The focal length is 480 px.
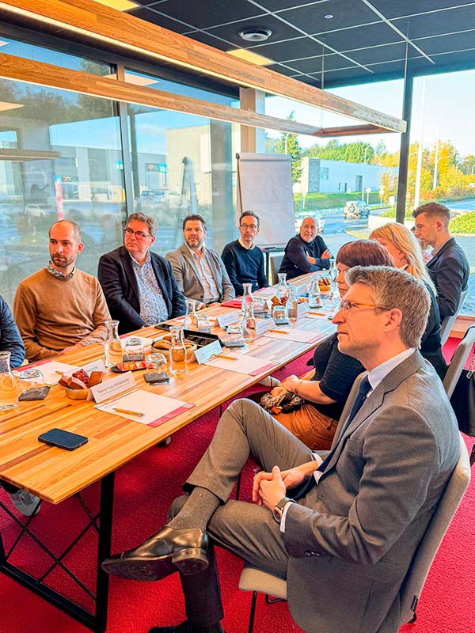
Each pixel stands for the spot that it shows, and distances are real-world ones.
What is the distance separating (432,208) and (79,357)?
2830 mm

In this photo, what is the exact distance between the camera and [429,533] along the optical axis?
1.19 metres

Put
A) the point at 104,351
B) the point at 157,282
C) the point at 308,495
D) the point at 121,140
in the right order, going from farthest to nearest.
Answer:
1. the point at 121,140
2. the point at 157,282
3. the point at 104,351
4. the point at 308,495

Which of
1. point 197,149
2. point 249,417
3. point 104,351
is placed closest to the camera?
point 249,417

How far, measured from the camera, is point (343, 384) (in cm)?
203

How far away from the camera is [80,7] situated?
70.3 inches

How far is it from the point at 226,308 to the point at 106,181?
219cm

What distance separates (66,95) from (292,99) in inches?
90.4

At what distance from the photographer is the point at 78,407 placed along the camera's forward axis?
183cm

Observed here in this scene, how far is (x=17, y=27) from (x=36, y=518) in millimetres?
3710

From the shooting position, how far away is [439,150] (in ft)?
18.8

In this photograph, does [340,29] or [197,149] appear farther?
[197,149]

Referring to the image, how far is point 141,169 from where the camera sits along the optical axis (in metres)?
5.19

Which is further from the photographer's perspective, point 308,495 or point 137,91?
point 137,91

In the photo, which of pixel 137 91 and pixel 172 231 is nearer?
pixel 137 91

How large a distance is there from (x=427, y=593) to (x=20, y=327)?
257 cm

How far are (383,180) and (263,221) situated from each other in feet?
5.37

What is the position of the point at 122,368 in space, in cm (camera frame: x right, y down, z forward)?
(-52, 24, 218)

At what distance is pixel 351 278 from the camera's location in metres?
1.49

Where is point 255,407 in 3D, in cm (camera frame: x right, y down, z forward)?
(7, 34, 182)

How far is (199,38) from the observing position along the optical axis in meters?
4.28

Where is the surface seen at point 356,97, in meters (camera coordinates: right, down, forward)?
(1.45, -2.67, 5.86)

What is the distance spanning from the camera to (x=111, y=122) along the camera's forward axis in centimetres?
480
